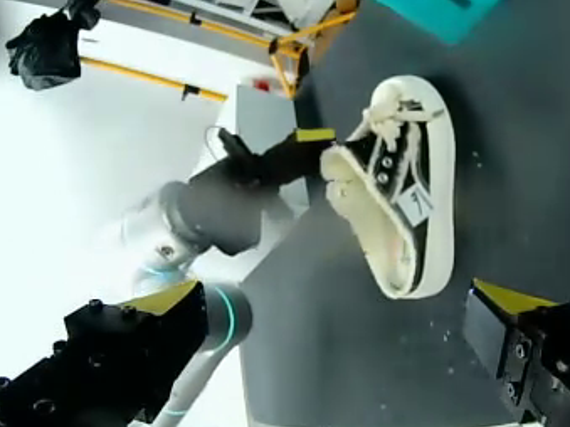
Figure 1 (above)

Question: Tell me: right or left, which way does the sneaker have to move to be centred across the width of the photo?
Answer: left

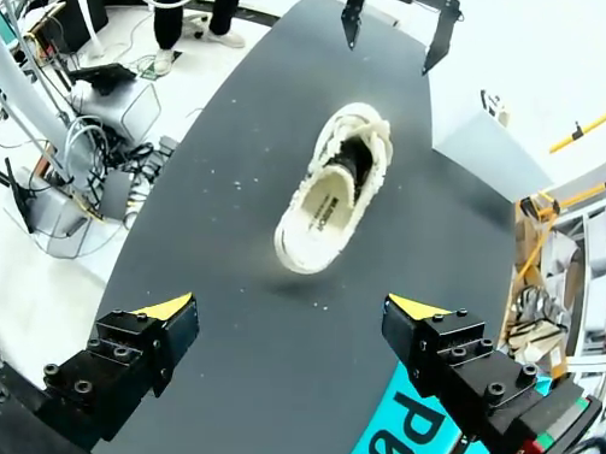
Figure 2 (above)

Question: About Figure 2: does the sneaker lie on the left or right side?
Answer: left

